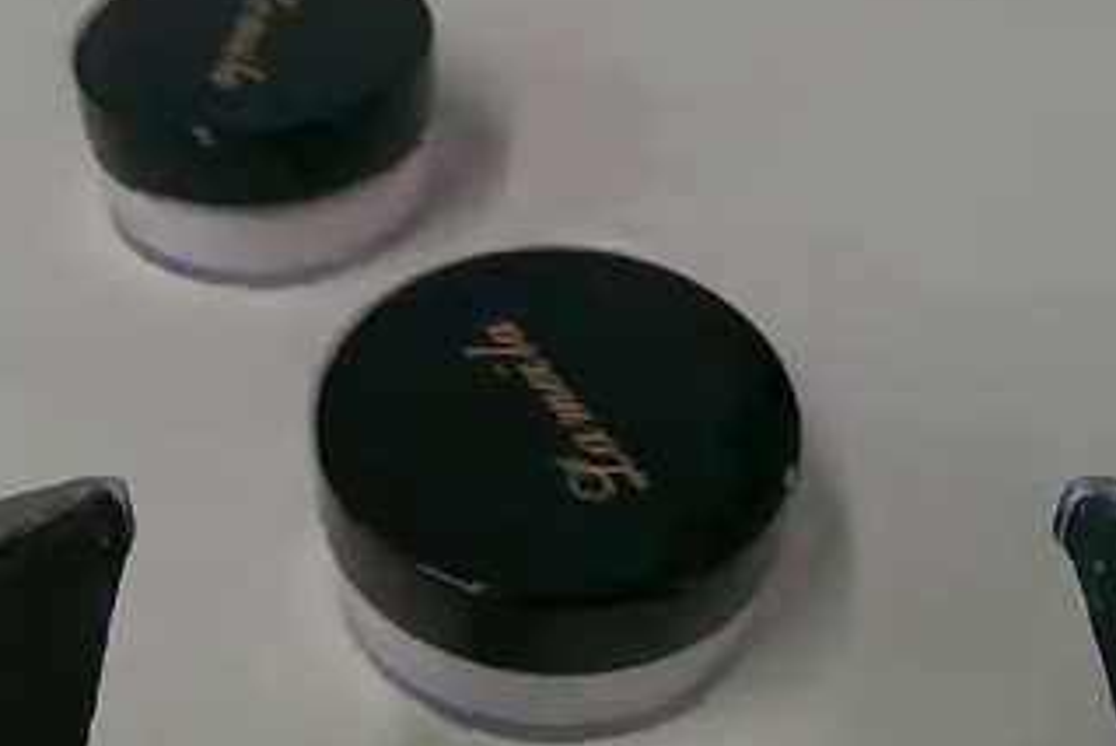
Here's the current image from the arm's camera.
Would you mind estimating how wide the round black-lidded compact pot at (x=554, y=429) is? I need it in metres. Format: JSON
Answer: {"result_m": 0.050}
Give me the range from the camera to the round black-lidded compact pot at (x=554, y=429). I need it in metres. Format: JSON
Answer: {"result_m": 0.154}
